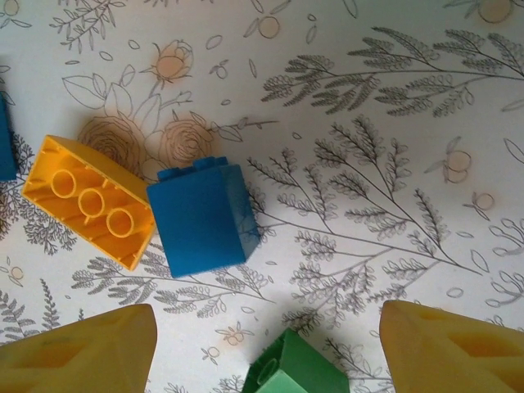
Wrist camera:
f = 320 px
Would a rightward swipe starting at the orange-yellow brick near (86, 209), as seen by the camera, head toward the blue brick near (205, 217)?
Yes

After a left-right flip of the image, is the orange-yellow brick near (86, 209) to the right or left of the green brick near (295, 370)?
Right

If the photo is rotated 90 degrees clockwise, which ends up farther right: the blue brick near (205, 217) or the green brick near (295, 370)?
The blue brick

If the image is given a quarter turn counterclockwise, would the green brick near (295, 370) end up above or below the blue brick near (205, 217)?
Above

